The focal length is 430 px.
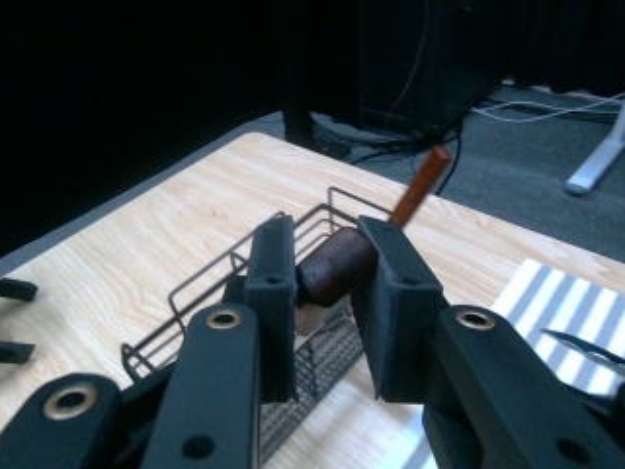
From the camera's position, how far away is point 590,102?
193.3 centimetres

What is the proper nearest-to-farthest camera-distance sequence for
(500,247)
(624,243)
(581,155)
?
(500,247)
(624,243)
(581,155)

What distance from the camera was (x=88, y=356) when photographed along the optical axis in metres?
0.424

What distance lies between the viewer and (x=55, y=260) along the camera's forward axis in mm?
540

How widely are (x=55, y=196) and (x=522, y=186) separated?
145.1cm

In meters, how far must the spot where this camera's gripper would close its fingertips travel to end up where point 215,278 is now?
0.397

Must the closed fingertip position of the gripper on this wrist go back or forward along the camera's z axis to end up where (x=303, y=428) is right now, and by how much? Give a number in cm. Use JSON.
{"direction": "forward", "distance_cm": 24.0}

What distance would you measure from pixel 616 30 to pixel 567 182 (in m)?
0.823

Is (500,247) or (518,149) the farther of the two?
(518,149)

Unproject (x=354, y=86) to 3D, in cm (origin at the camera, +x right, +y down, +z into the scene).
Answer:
(16.8, -60.2, 174.8)

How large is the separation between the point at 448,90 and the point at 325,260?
5.715ft

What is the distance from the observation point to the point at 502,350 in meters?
0.064

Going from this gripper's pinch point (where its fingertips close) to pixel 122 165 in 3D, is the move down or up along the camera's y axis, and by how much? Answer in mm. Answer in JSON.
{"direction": "up", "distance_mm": 160}

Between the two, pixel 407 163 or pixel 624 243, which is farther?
pixel 407 163

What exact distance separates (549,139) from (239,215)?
1.597 metres

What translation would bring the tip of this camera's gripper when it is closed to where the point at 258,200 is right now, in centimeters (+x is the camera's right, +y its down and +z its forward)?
(-7.8, -5.5, 48.5)

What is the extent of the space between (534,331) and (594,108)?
6.233 feet

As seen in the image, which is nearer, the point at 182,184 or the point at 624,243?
the point at 182,184

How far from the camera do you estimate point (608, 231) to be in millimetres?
1341

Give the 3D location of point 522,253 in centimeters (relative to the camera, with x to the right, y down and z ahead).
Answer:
(22.8, 2.0, 48.0)

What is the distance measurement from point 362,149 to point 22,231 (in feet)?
4.423

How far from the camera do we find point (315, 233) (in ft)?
1.753

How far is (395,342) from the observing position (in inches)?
3.14

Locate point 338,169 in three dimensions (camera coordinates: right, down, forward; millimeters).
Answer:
(38, -97, 638)

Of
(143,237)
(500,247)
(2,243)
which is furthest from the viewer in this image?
(2,243)

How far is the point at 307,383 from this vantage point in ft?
1.210

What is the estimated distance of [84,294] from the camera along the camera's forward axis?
0.491m
